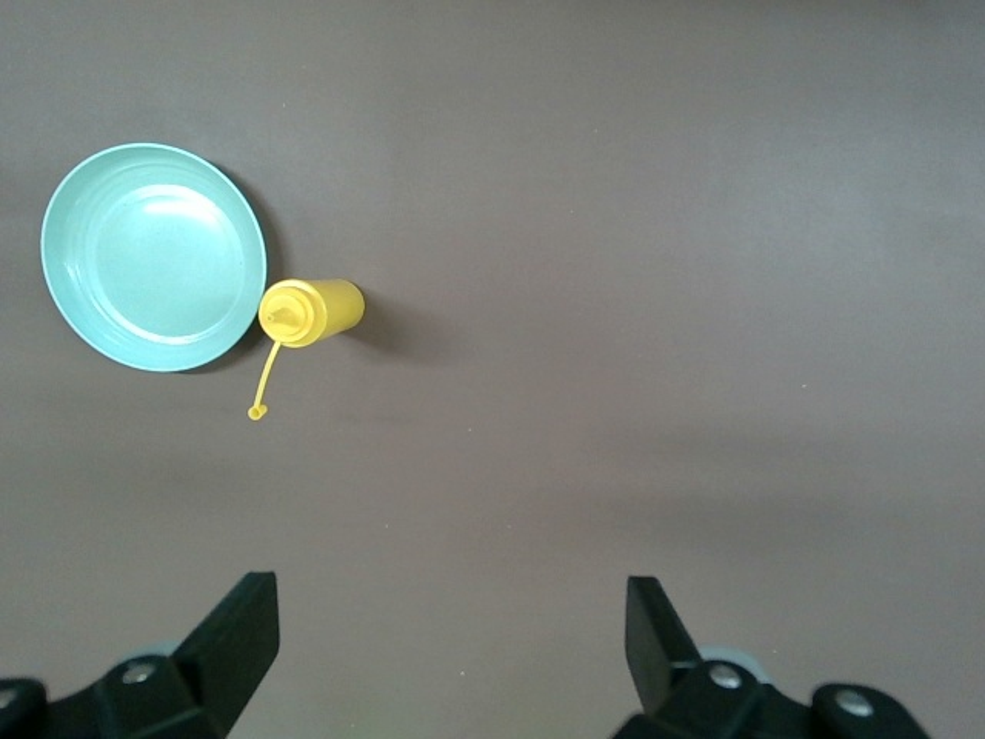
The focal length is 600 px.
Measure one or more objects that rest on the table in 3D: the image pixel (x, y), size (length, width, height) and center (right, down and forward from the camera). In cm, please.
- yellow squeeze bottle: [294, 313]; [9.8, 4.6, 15.3]; [-13.9, -2.5, 48.4] cm

